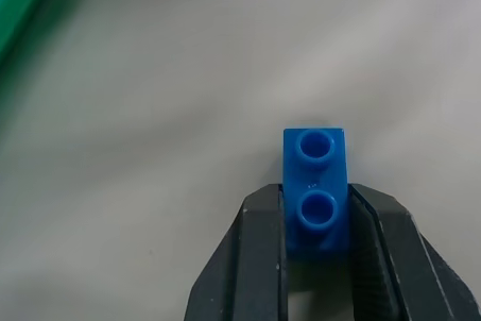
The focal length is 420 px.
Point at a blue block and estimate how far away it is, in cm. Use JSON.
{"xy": [314, 161], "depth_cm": 9.5}
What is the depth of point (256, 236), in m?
0.072
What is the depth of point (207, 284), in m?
0.067
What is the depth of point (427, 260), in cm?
6.8
